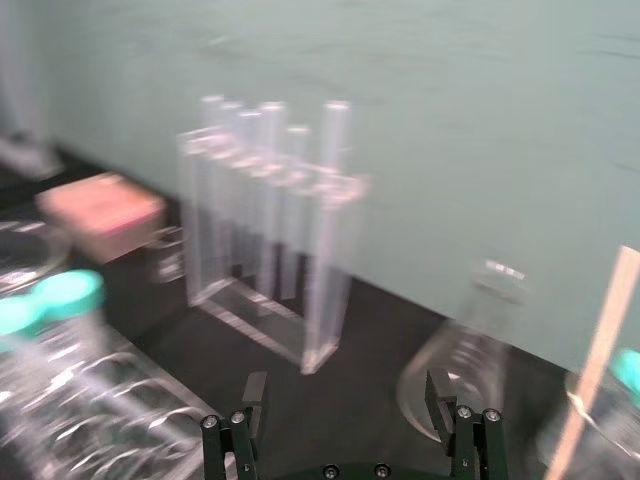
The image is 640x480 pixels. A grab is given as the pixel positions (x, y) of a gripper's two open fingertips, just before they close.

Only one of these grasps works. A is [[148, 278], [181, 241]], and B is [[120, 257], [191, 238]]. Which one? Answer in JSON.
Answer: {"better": "A", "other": "slips"}

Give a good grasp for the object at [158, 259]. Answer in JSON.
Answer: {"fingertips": [[140, 262], [194, 256]]}

